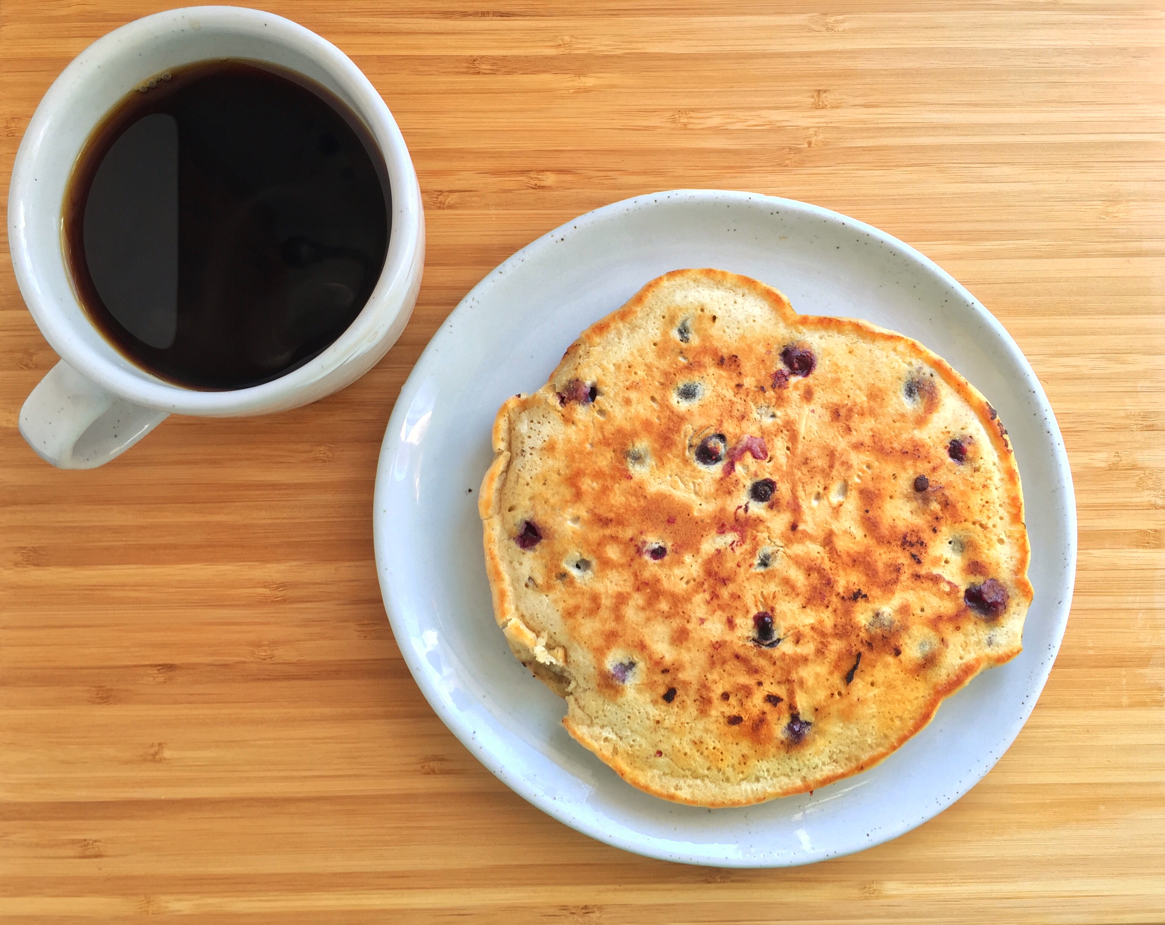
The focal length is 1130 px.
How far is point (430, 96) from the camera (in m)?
0.343
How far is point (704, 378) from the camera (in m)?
0.316
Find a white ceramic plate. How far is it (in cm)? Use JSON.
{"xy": [525, 359], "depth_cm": 33.2}
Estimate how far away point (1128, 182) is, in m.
0.351
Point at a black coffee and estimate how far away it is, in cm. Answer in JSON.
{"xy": [227, 224], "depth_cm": 29.1}
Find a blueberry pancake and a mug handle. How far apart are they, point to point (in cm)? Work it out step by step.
Blueberry pancake: at (750, 540), depth ≈ 31.1 cm
Mug handle: at (81, 421), depth ≈ 26.9 cm
Difference in the image plane ≈ 16.8 cm
Depth difference = 31.1 - 26.9 = 4.2 cm
Total distance = √(difference in the image plane² + depth difference²) = √(16.8² + 4.2²) = 17.3 cm
